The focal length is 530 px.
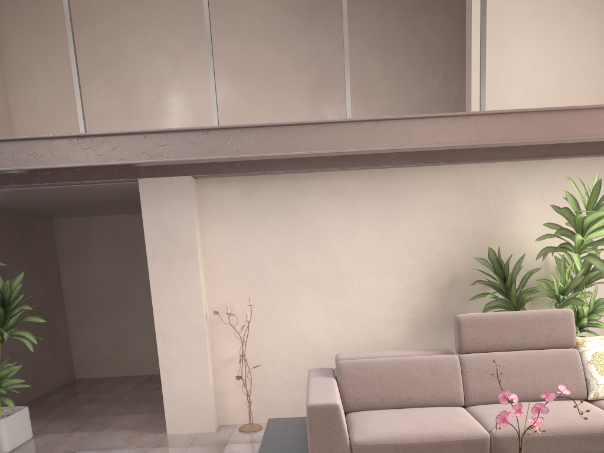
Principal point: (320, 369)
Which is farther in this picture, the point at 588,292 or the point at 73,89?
the point at 73,89

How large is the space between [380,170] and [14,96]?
4.30 metres

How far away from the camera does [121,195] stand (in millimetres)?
4885

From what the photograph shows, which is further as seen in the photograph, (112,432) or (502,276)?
(112,432)

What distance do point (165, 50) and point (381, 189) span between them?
10.6 ft

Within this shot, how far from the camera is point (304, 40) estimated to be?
5664 millimetres

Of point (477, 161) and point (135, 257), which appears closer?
point (477, 161)

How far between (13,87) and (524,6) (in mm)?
5136

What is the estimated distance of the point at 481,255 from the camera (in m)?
4.34

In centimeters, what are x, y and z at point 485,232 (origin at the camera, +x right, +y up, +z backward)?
(133, 110, -430)

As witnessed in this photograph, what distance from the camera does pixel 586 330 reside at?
3939 mm

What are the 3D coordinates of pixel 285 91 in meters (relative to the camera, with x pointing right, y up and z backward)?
(-0.38, 3.00, -5.76)

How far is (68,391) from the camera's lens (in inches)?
245

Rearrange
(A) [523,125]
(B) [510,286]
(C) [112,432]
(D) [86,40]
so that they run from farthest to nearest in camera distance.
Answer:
(D) [86,40] → (C) [112,432] → (B) [510,286] → (A) [523,125]

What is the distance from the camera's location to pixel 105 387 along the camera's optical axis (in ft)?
20.8

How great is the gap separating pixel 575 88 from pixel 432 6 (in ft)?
7.55

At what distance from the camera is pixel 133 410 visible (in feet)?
17.2

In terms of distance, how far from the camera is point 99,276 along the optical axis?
6.73m

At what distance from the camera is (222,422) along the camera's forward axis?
4612 mm

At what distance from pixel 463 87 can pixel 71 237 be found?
4.91 meters

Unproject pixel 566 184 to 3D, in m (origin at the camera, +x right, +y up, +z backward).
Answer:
(1.95, 1.46, -4.23)

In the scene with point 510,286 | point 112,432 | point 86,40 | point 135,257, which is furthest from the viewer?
point 135,257

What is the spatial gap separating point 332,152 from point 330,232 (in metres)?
0.88
